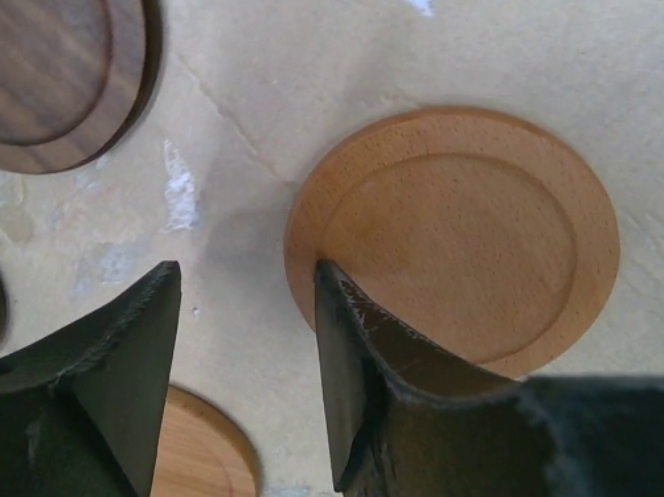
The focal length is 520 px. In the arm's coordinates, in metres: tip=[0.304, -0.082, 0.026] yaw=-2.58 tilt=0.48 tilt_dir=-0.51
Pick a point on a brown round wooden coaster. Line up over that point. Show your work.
Brown round wooden coaster: at (460, 214)
Spot straight below the gripper: (258, 250)
Gap right in the image ≈ 0.058 m
Gap up in the image ≈ 0.020 m
Image right, in the arm's axes = (cos(yaw), sin(yaw)) = (cos(-2.58), sin(-2.58)) = (-0.846, -0.533)
Image up, in the arm's axes = (-sin(yaw), cos(yaw)) = (0.533, -0.846)
Move = gap right × image right + gap up × image up = 0.058 × (-0.846, -0.533) + 0.020 × (0.533, -0.846) = (-0.038, -0.048) m
Goal = tip + move = (0.304, -0.082) + (-0.038, -0.048) = (0.266, -0.130) m
Distance to move = √((-0.038)² + (-0.048)²) = 0.061 m
Lined up before moving (within 0.02 m)? 0.061 ≥ 0.02, so no
